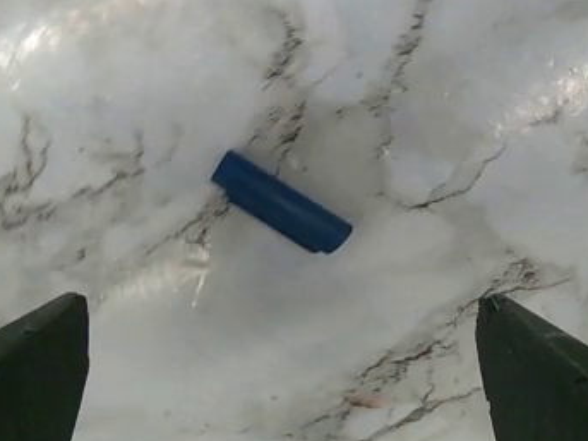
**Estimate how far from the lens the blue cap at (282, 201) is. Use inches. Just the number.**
7.5

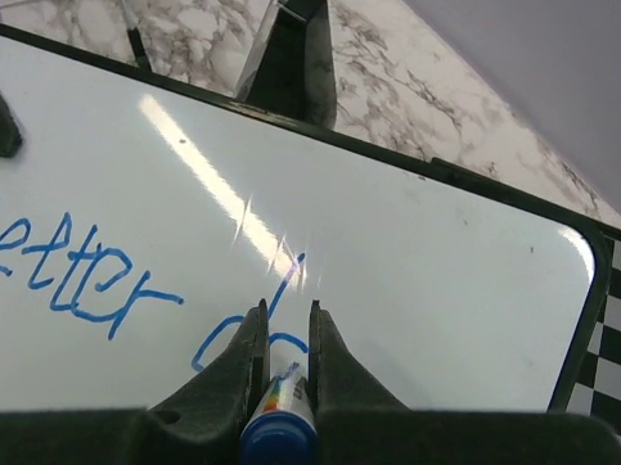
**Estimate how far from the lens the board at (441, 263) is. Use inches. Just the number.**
7.8

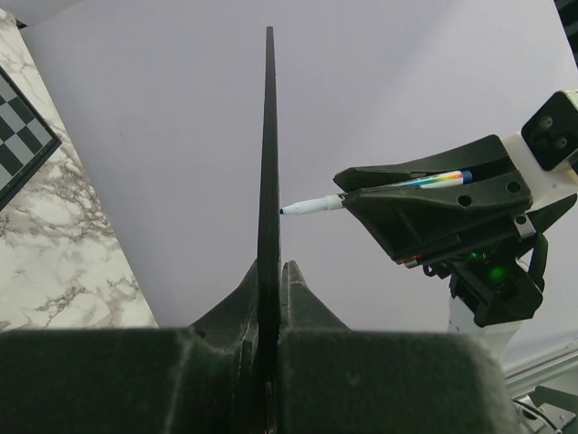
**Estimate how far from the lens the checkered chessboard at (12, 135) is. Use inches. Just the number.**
19.1

